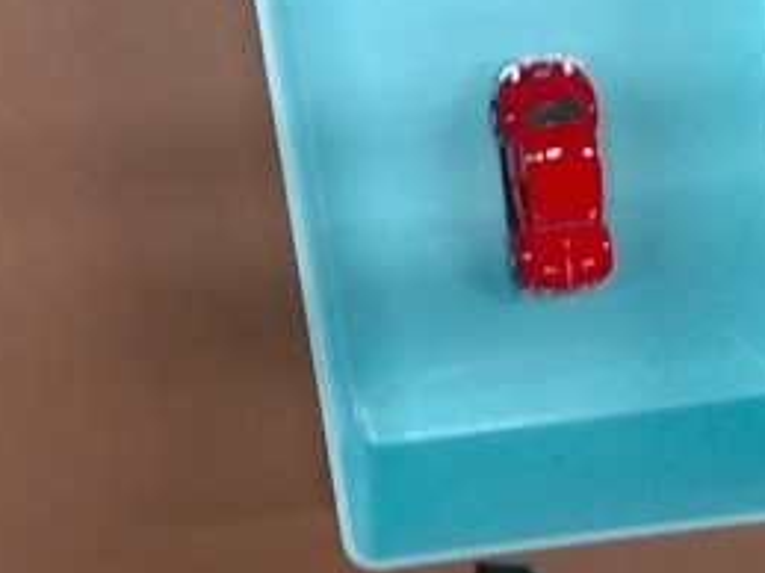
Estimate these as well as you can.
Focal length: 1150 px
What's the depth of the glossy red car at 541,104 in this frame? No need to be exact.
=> approximately 0.51 meters
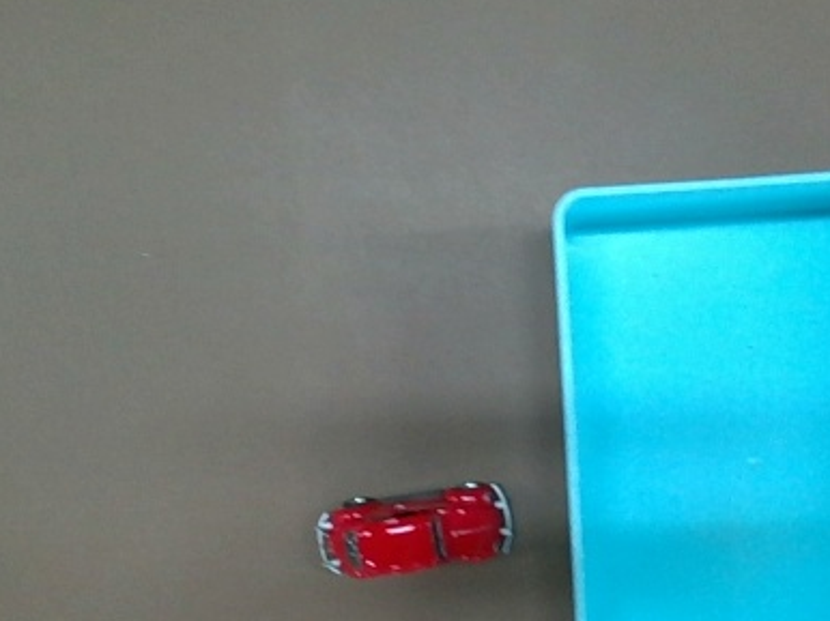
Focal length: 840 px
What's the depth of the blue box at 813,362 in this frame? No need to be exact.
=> approximately 0.50 meters
